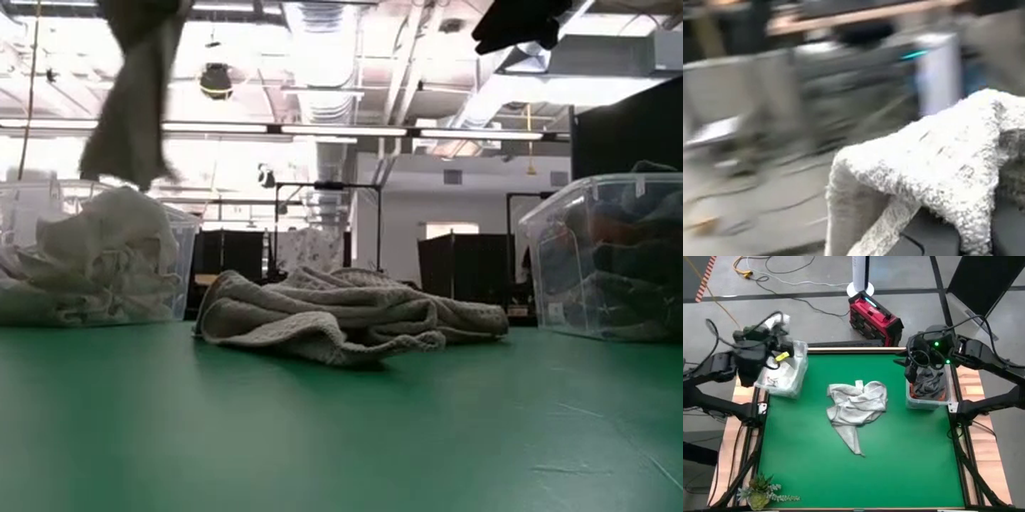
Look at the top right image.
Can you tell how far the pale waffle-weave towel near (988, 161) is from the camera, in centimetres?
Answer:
8.5 cm or so.
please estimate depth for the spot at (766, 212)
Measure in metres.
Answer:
About 2.457 m from the camera.
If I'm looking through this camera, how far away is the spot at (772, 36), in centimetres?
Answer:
The depth is 276.6 cm.
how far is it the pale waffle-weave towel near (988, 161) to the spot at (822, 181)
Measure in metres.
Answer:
I get 2.576 m.
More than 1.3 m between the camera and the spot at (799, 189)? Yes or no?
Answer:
Yes
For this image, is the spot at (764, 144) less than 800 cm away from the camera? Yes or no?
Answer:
Yes
